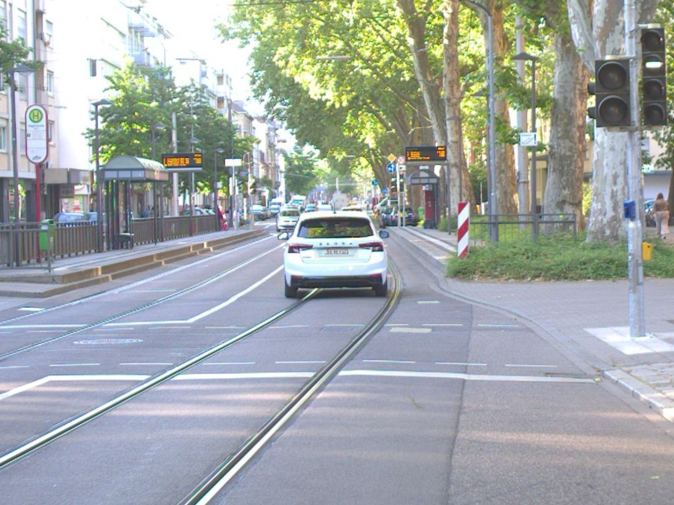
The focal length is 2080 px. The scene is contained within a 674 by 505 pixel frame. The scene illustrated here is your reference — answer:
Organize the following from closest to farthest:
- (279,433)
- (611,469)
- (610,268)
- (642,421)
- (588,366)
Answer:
(611,469) → (279,433) → (642,421) → (588,366) → (610,268)

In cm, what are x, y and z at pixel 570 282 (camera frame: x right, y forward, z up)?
(400, 3559, -51)

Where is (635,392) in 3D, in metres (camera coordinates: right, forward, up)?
(2.50, 17.39, -1.17)

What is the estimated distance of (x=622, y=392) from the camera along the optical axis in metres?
17.5

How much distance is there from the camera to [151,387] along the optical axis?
58.3 ft

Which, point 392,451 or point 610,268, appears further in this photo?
point 610,268

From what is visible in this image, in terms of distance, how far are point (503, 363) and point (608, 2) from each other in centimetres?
1997

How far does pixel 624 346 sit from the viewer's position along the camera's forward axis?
880 inches

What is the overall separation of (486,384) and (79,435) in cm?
494

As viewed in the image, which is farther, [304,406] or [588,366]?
[588,366]

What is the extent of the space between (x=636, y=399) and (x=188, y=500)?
6.84 meters

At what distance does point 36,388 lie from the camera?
17513mm

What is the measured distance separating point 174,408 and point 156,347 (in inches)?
258

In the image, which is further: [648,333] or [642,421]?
[648,333]

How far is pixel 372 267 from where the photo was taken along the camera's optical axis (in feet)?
110

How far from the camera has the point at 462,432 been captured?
45.6 feet

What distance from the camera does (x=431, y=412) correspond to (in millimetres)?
15188

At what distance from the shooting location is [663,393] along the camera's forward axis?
667 inches

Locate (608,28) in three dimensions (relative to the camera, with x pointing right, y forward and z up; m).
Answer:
(5.09, 38.90, 4.19)

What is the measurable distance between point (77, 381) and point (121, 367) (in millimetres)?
1424

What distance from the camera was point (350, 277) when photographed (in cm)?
3344

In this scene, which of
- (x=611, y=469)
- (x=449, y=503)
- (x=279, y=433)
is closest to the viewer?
(x=449, y=503)

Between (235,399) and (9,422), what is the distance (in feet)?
7.01
